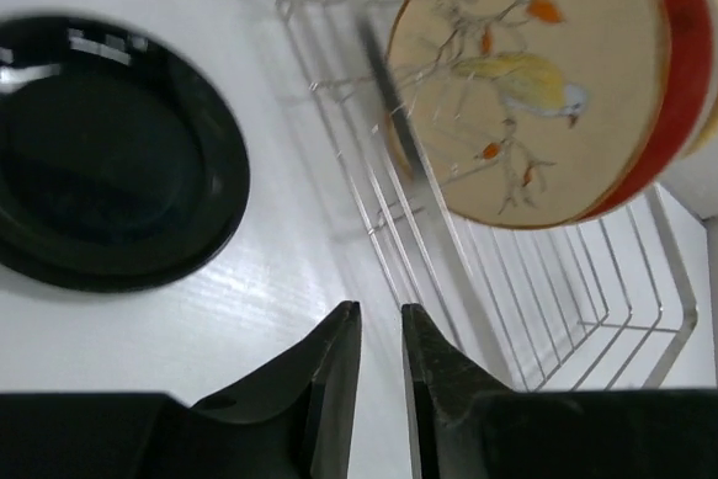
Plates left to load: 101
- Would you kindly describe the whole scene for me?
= A dark plate lies on a pale, slightly shiny surface beside a wire rack holding some decorated and colored plates. The dark jaws of a gripper are visible along the bottom edge. The view is tilted and somewhat blurry.
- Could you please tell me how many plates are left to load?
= 101 plates
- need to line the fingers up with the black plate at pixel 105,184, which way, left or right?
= left
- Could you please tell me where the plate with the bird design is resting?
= The plate with the bird design is standing in the wire rack.
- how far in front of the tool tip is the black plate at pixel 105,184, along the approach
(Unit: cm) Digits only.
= 10.8
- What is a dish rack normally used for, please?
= A dish rack is normally used to hold dishes upright while they dry or are stored.
